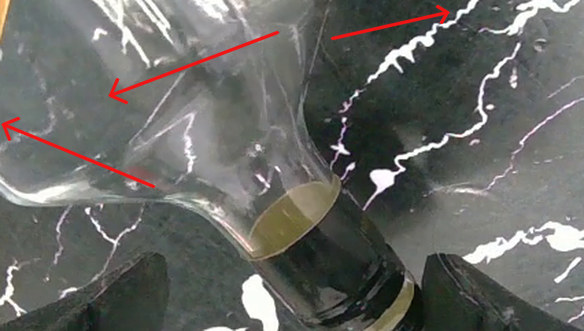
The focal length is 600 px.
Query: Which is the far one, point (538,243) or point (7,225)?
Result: Point (7,225).
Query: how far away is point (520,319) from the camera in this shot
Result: 93 millimeters.
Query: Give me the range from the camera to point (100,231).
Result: 207 millimeters.
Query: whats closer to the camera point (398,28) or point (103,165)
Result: Point (103,165).
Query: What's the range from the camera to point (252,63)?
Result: 125 millimeters.
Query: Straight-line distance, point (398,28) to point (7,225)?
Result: 155 millimeters.
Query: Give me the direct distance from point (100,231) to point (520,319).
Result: 153 millimeters.
